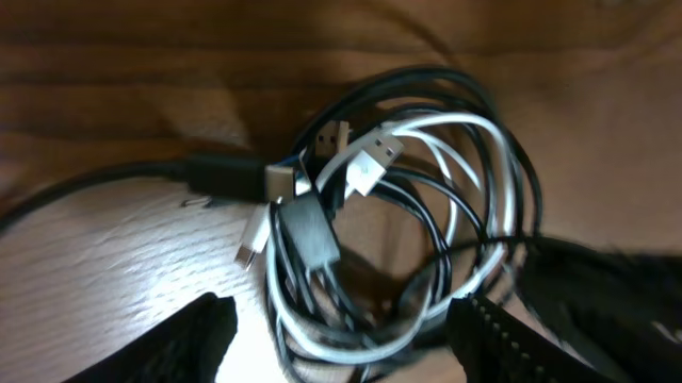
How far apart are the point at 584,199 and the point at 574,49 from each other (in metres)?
0.096

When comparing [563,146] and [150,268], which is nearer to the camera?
[150,268]

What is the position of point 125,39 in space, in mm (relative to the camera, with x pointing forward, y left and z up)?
(106, 67, 47)

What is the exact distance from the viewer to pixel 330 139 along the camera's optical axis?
0.425 ft

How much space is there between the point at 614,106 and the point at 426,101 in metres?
0.146

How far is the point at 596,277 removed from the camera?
0.309 ft

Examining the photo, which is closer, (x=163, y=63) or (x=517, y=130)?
(x=163, y=63)

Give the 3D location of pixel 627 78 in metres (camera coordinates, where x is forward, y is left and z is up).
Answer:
(0.211, -0.175, 0.070)

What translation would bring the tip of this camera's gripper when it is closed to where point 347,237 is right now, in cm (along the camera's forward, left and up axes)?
(6.1, -0.3, 1.3)

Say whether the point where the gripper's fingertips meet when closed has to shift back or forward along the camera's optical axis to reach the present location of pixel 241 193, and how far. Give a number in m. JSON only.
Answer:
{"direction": "forward", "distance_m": 0.019}

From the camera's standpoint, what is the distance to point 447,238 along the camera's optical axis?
17.9 cm

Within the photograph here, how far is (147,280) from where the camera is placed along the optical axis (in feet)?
0.412

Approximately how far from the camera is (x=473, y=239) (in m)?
0.184

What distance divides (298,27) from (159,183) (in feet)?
0.245

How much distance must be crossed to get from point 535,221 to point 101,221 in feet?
0.694

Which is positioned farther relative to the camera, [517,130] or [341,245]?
[517,130]

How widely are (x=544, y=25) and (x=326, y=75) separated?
0.398ft

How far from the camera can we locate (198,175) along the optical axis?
11.7 centimetres

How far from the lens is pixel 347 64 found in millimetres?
137

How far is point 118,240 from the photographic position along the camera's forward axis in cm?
11.8

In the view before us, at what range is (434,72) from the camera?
149mm

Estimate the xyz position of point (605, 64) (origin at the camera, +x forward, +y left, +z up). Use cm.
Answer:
(20.0, -15.3, 7.5)

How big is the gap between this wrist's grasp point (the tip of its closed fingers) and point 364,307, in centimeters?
7.9

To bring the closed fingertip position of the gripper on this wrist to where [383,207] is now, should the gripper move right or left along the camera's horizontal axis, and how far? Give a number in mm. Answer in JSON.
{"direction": "right", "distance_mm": 19}

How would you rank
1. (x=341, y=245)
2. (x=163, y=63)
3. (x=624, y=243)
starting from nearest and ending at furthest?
1. (x=163, y=63)
2. (x=341, y=245)
3. (x=624, y=243)

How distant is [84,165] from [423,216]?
0.441 ft

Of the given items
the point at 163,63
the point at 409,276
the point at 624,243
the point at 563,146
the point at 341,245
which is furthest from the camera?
the point at 624,243
